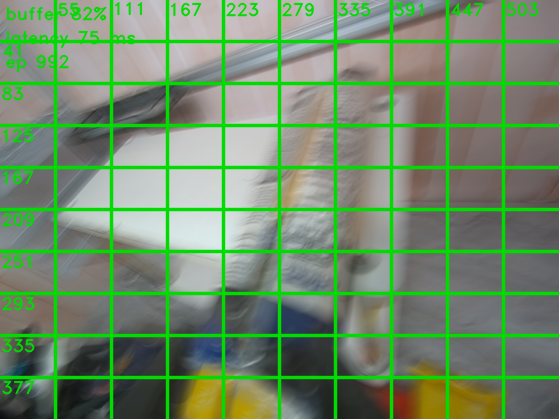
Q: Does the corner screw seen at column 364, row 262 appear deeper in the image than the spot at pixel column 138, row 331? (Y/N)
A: N
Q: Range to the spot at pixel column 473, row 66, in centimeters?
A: Approximately 39.4 centimeters
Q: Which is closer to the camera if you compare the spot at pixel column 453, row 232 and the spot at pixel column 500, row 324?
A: The spot at pixel column 500, row 324
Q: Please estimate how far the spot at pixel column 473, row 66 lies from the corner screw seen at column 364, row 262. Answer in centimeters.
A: Approximately 40.2 centimeters
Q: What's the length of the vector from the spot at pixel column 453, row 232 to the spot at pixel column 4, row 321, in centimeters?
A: Approximately 110.4 centimeters
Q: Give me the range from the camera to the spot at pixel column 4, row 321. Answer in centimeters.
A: Approximately 52.8 centimeters
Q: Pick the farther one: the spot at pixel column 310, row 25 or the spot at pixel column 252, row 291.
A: The spot at pixel column 310, row 25
